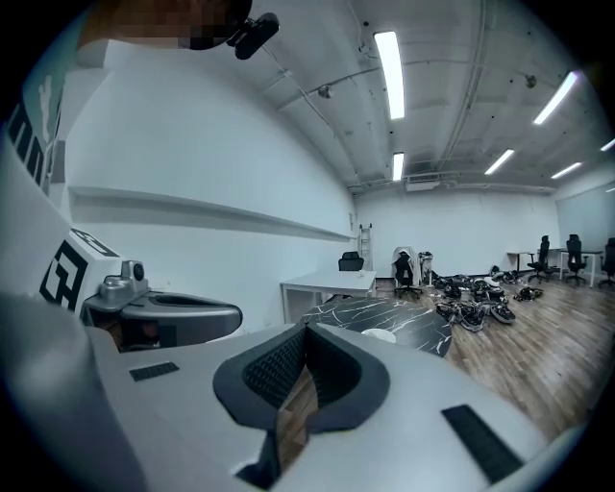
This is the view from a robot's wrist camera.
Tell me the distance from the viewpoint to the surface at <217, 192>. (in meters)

0.91 meters.

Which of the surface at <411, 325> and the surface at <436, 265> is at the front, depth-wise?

The surface at <411, 325>.

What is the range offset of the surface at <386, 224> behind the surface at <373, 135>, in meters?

2.00 meters.

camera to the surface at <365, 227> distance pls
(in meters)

4.65 meters.

